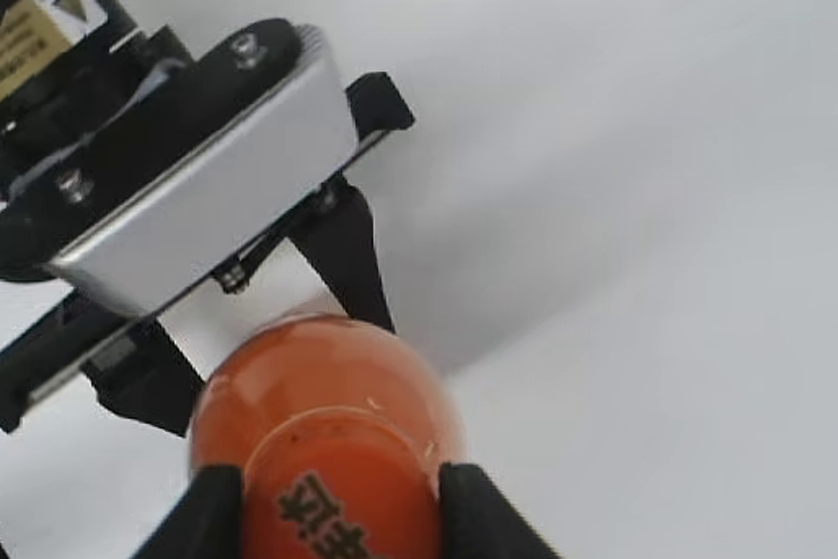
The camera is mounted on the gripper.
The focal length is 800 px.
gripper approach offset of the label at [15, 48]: 0.118 m
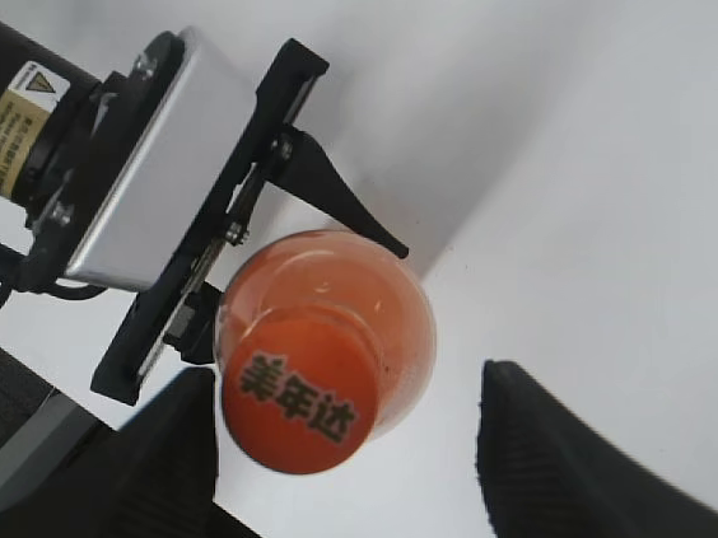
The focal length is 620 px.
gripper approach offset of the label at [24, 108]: 0.119 m
